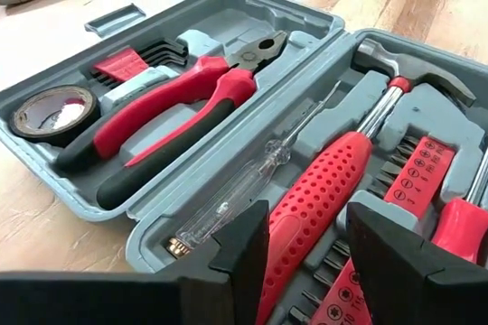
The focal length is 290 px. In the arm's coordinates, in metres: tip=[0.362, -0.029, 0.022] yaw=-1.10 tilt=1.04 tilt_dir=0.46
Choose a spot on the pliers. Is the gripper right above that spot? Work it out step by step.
Pliers: pixel (218, 80)
Where the gripper would land: (304, 232)
Gap right in the image ≈ -0.047 m
Gap up in the image ≈ 0.091 m
Image right, in the arm's axes = (cos(yaw), sin(yaw)) = (cos(-1.10), sin(-1.10)) = (0.454, -0.891)
Image up, in the arm's axes = (-sin(yaw), cos(yaw)) = (0.891, 0.454)
Move = gap right * image right + gap up * image up = -0.047 * (0.454, -0.891) + 0.091 * (0.891, 0.454) = (0.060, 0.083) m
Goal = tip + move = (0.362, -0.029) + (0.060, 0.083) = (0.422, 0.054) m
Length of the move = sqrt(0.060^2 + 0.083^2) = 0.102 m
Lined up (within 0.02 m)? 0.102 >= 0.02, so no
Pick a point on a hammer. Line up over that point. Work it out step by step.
Hammer: pixel (410, 71)
Where the gripper would land: (304, 232)
Gap right in the image ≈ 0.074 m
Gap up in the image ≈ 0.110 m
Image right, in the arm's axes = (cos(yaw), sin(yaw)) = (cos(-1.10), sin(-1.10)) = (0.454, -0.891)
Image up, in the arm's axes = (-sin(yaw), cos(yaw)) = (0.891, 0.454)
Move = gap right * image right + gap up * image up = 0.074 * (0.454, -0.891) + 0.110 * (0.891, 0.454) = (0.132, -0.016) m
Goal = tip + move = (0.362, -0.029) + (0.132, -0.016) = (0.494, -0.045) m
Length of the move = sqrt(0.132^2 + (-0.016)^2) = 0.133 m
Lined up before the move (within 0.02 m)? 0.133 >= 0.02, so no
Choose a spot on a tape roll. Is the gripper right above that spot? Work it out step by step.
Tape roll: pixel (59, 112)
Where the gripper would land: (304, 232)
Gap right in the image ≈ -0.135 m
Gap up in the image ≈ 0.071 m
Image right, in the arm's axes = (cos(yaw), sin(yaw)) = (cos(-1.10), sin(-1.10)) = (0.454, -0.891)
Image up, in the arm's axes = (-sin(yaw), cos(yaw)) = (0.891, 0.454)
Move = gap right * image right + gap up * image up = -0.135 * (0.454, -0.891) + 0.071 * (0.891, 0.454) = (0.002, 0.153) m
Goal = tip + move = (0.362, -0.029) + (0.002, 0.153) = (0.364, 0.124) m
Length of the move = sqrt(0.002^2 + 0.153^2) = 0.153 m
Lined up (within 0.02 m)? 0.153 >= 0.02, so no
